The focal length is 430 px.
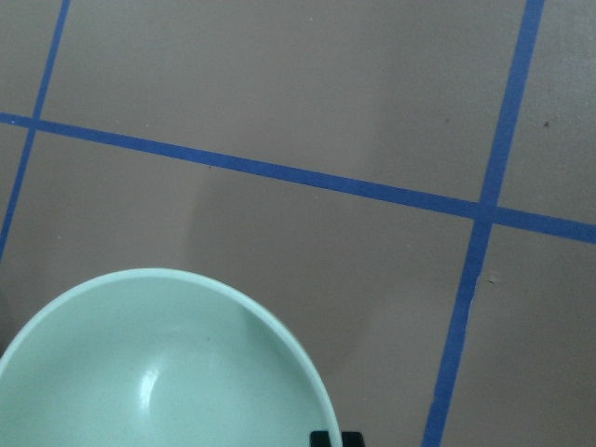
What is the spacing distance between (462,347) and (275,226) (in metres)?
0.141

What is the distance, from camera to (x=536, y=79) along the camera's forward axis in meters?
0.252

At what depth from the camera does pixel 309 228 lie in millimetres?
291

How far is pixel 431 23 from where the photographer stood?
0.911ft

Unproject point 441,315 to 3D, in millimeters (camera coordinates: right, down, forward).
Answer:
(85, 55, 255)

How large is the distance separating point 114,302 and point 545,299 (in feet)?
0.725

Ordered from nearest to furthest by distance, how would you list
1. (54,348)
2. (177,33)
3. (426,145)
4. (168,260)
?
(54,348) < (426,145) < (168,260) < (177,33)

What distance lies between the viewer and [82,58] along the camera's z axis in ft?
1.267

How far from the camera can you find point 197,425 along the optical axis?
188mm

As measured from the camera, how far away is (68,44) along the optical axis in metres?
0.395

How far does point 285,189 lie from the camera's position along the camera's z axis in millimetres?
300

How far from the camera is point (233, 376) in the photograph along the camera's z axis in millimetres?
188

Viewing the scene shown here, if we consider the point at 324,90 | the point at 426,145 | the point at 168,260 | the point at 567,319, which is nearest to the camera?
the point at 567,319

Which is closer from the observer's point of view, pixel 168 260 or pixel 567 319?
pixel 567 319

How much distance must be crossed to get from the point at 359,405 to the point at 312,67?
0.747 ft

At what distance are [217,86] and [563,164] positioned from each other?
0.241 m

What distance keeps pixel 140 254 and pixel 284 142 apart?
0.145 metres

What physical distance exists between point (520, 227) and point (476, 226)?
0.023 meters

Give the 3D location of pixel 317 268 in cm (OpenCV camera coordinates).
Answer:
(1.3, 3.1, 28.5)

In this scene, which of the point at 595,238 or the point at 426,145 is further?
the point at 426,145

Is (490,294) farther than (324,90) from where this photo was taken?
No

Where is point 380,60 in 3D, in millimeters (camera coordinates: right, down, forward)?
(55, -108, 287)

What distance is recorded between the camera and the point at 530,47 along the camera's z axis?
255mm
